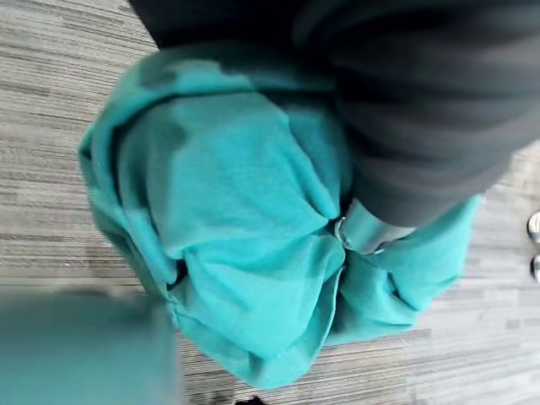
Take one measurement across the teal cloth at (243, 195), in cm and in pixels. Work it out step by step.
Real span ≈ 17.0 cm
Opposite edges: (115, 89), (405, 329)
Apparent span = √((405 - 115)² + (329 - 89)²) = 376 px
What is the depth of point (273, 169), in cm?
7.7
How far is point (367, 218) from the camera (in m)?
0.088
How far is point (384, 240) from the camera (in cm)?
9.6
